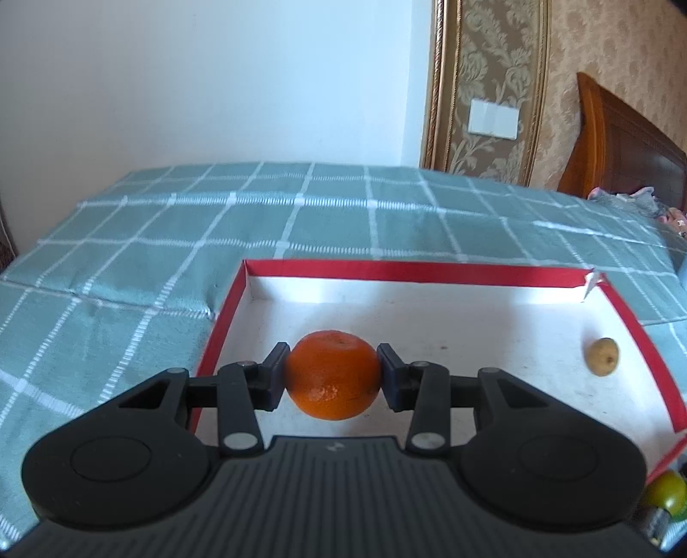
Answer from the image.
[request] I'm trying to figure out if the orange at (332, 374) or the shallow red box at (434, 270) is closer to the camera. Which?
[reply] The orange.
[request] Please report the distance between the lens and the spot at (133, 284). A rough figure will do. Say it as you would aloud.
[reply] Two hundred forty-eight millimetres.
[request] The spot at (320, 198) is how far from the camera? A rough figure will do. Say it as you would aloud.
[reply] Four hundred six millimetres.
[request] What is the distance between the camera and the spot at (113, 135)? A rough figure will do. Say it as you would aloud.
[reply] Five hundred ninety-three millimetres.
